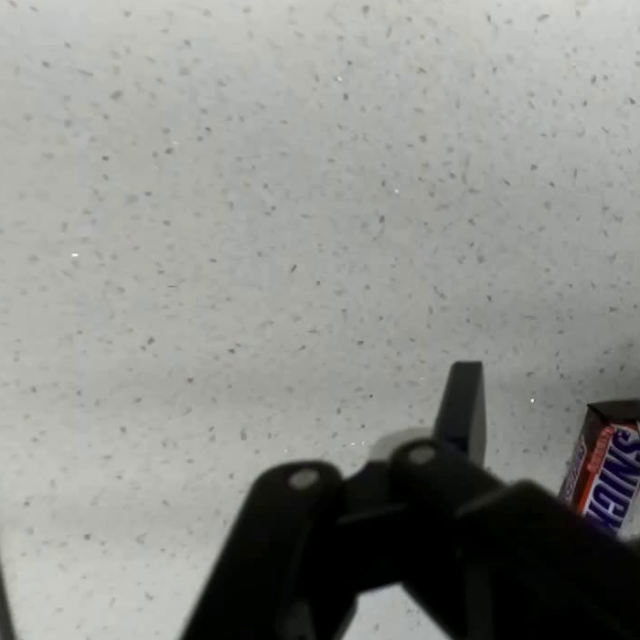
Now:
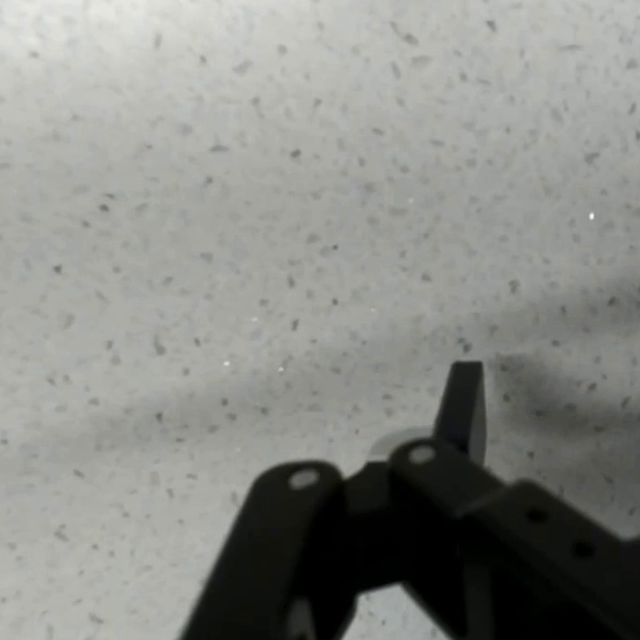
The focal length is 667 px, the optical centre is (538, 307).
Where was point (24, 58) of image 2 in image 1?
[206, 259]
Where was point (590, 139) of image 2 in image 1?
[531, 364]
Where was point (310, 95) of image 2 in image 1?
[377, 312]
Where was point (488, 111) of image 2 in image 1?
[478, 340]
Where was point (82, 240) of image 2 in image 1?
[212, 365]
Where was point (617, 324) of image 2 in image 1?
[526, 462]
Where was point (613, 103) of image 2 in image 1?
[547, 349]
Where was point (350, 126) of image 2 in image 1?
[397, 333]
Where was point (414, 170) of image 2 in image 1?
[428, 362]
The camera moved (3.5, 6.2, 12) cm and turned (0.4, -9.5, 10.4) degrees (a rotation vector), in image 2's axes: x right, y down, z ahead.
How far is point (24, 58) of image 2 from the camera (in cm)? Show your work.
Match in image 1: (206, 259)
Lens distortion: small
With the camera's turn undone = (206, 259) rotated by (-0.4, 9.5, -10.4) degrees = (332, 314)
Parallax in x = 332 - 24 = 308 px
Pixels from centre = 332 - 538 = -206 px
Depth = (focal length * move right - pixels from centre * move ahead) / parallax = (667 * 3.5 - (-206) * 12) / 308 = (2334.5 - (-2472)) / 308 = 4806.5 / 308 = 15.6 cm
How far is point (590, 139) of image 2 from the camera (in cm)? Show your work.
Match in image 1: (531, 364)
Lens distortion: small
With the camera's turn undone = (531, 364) rotated by (-0.4, 9.5, -10.4) degrees = (653, 360)
Parallax in y = 360 - 139 = 221 px
Pixels from centre = 360 - 307 = 53 px
Depth = (focal length * move down - pixels from centre * move ahead) / parallax = (667 * 6.2 - 53 * 12) / 221 = (4135.4 - 636) / 221 = 3499.4 / 221 = 15.8 cm
